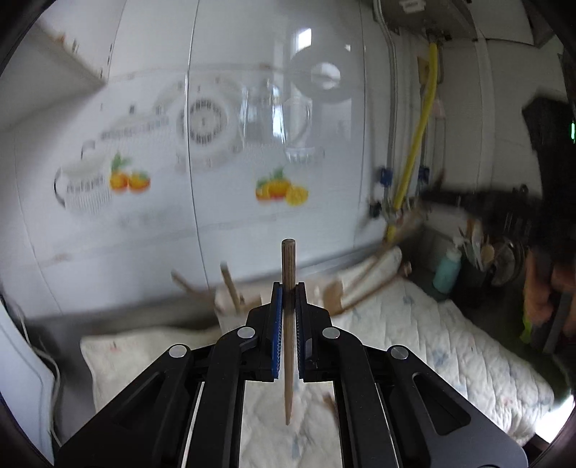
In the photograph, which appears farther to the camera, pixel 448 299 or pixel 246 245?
pixel 448 299

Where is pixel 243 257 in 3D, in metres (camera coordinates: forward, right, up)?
(0.382, -0.082, -0.042)

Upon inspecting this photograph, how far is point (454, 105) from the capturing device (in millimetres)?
427

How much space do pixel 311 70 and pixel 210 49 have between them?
173 mm

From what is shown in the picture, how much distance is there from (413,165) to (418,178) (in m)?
0.061

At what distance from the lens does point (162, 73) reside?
0.208 meters

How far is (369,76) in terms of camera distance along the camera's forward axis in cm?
35.7

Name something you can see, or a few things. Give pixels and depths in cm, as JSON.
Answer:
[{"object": "brown chopstick", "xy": [288, 324], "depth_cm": 11.7}, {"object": "quilted mat", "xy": [432, 341], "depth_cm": 35.5}]

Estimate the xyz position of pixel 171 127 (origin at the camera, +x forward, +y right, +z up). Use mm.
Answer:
(250, -163, 145)

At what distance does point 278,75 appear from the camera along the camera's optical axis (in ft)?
0.939

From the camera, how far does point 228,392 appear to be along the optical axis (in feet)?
0.164

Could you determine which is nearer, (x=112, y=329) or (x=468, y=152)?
(x=112, y=329)

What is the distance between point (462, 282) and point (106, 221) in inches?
31.62

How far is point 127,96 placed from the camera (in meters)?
0.197

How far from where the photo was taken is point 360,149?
415 mm

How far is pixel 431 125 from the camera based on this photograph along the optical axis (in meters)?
0.504

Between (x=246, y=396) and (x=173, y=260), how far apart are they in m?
0.251

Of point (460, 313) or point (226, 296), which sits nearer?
point (226, 296)
